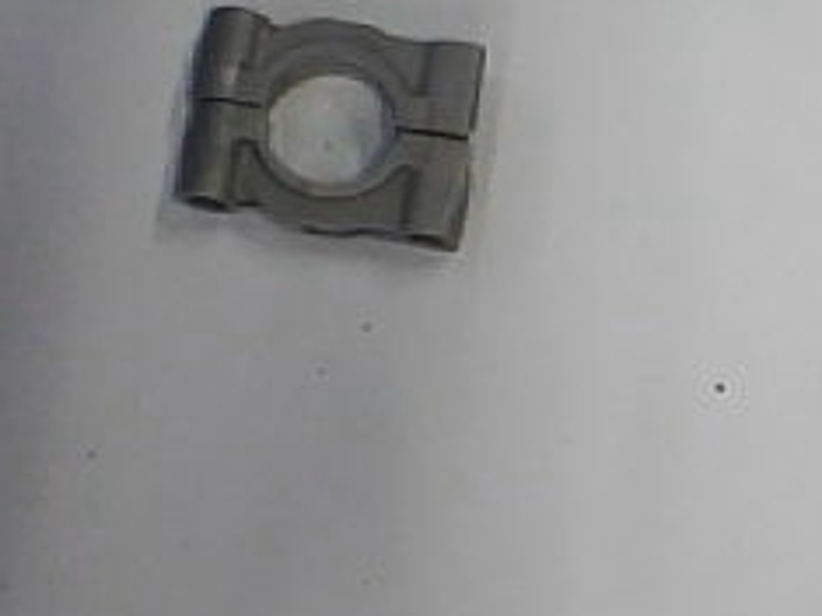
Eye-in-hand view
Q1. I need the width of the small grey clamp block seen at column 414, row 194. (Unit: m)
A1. 0.052 m

